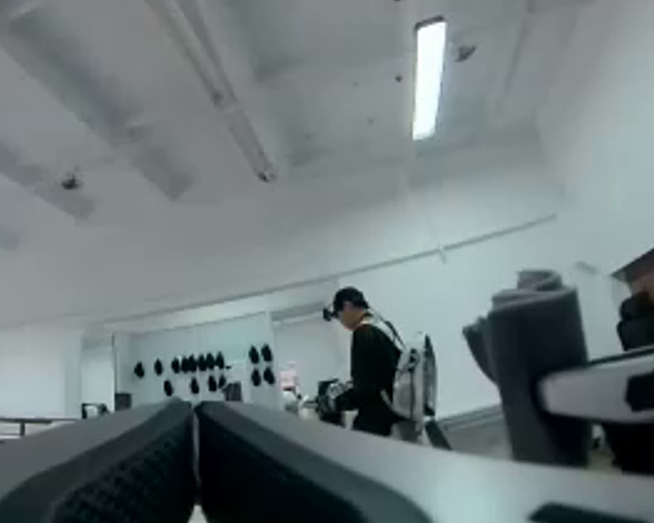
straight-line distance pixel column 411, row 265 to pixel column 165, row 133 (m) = 2.73
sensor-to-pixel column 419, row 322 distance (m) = 3.73
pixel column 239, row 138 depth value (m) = 3.24
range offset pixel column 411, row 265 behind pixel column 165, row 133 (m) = 0.62
